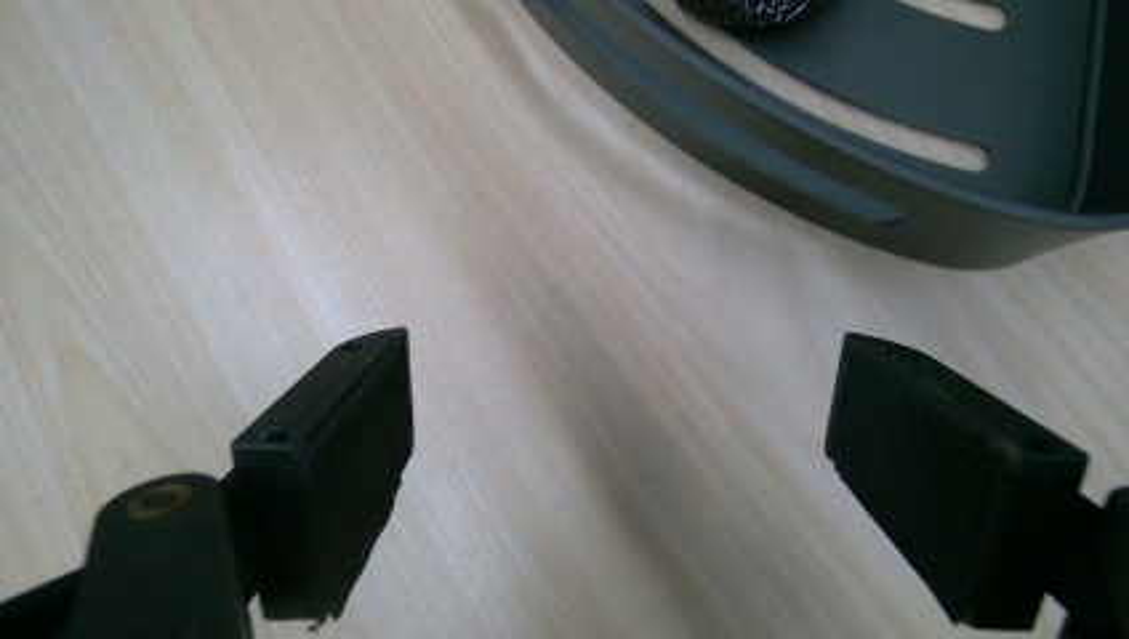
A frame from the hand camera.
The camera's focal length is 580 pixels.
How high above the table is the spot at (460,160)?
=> It's 0.0 cm up.
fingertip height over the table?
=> I'd estimate 4.3 cm.
